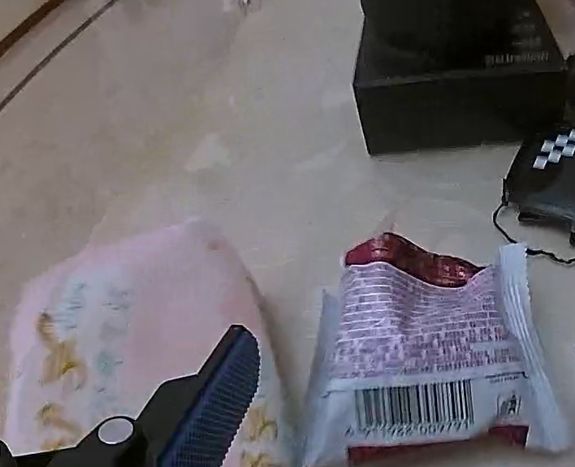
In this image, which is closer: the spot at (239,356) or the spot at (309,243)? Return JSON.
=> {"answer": "spot at (239,356)"}
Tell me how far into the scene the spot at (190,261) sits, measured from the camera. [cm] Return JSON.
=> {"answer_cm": 15}
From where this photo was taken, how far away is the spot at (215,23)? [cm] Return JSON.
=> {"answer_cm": 185}
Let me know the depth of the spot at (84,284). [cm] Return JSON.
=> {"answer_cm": 14}
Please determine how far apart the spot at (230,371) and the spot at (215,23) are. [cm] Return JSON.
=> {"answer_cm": 196}
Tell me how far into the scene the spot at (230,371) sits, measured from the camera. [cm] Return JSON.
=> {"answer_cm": 10}
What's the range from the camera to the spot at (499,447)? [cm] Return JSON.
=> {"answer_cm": 14}
